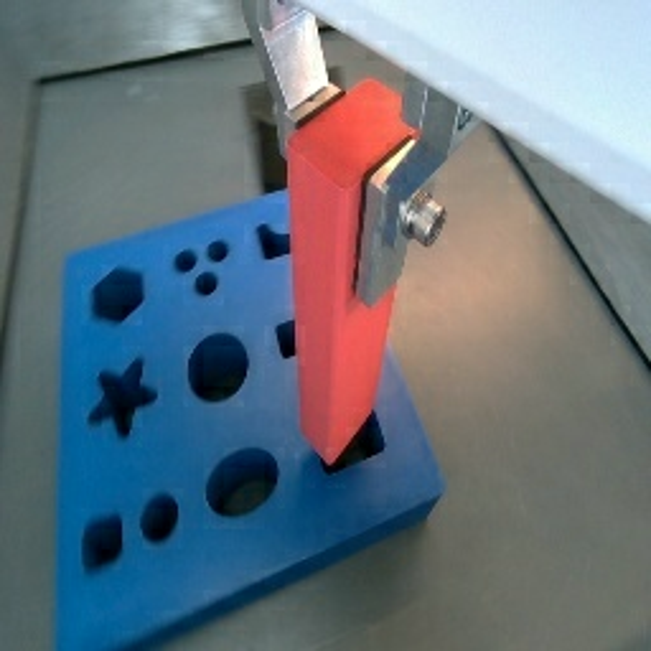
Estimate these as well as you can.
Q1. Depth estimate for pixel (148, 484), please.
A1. around 0.245 meters

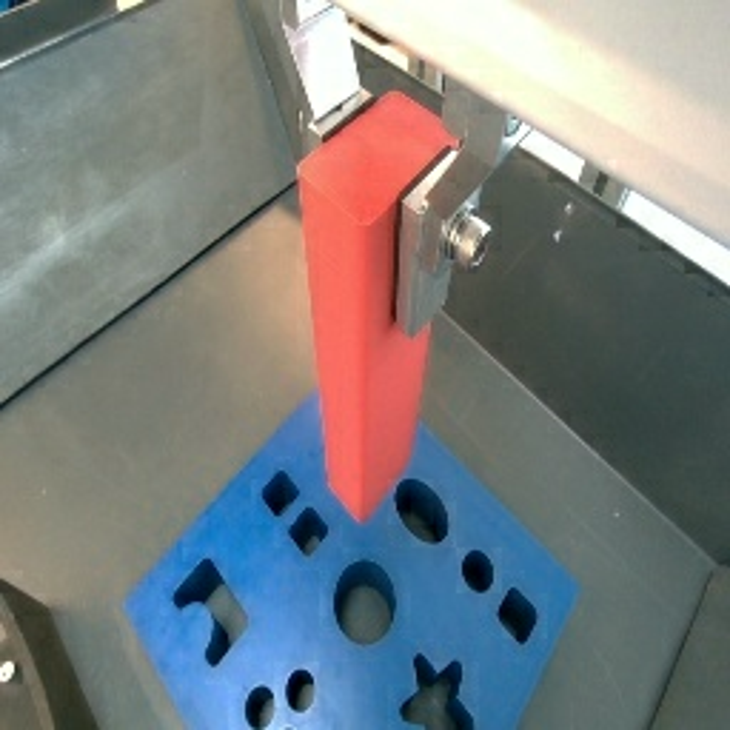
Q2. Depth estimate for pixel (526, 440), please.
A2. around 0.419 meters

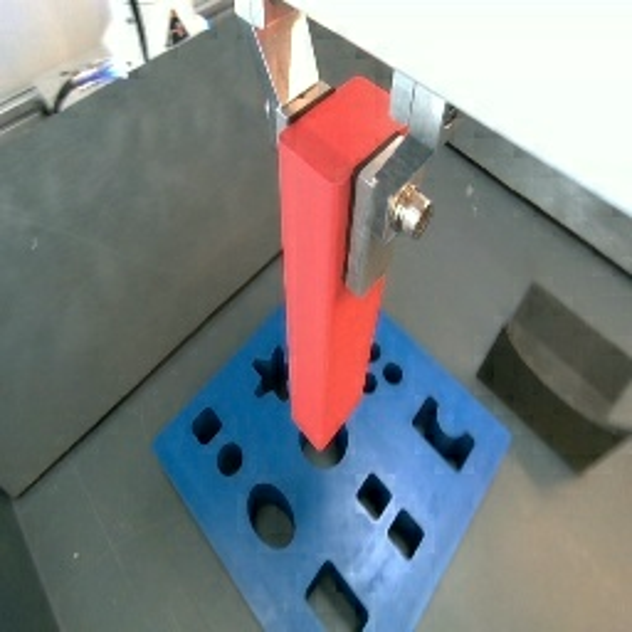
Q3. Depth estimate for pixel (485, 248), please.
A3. around 0.507 meters

